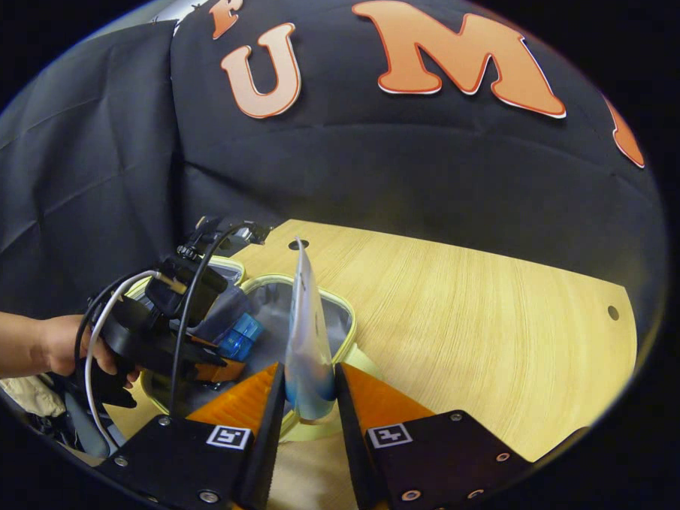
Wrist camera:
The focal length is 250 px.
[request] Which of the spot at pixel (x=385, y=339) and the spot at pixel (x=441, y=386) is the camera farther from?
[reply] That would be the spot at pixel (x=385, y=339).
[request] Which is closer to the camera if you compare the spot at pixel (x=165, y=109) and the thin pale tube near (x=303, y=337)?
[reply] The thin pale tube near (x=303, y=337) is nearer the lens.
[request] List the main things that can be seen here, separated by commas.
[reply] gripper jaws, thin packet, yellow-rimmed container, wooden table, hand, cables, dark cloth, orange letters
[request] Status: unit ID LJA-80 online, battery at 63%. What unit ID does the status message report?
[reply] LJA-80
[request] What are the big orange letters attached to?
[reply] the dark cloth backdrop
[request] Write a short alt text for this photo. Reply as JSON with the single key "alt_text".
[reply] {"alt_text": "Fisheye view of a gripper holding a thin packet above a wooden table, with a dark backdrop behind."}
